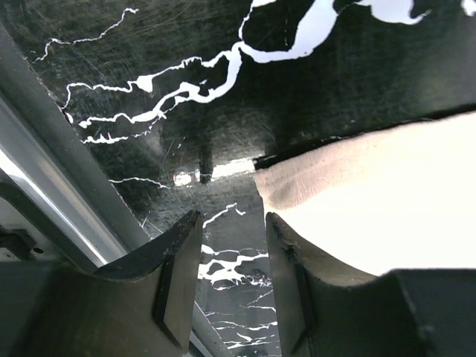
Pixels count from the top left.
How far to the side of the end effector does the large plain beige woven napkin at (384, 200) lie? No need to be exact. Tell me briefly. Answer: 8 centimeters right, roughly.
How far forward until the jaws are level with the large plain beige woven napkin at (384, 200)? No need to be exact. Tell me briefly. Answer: It's 1 centimeter.
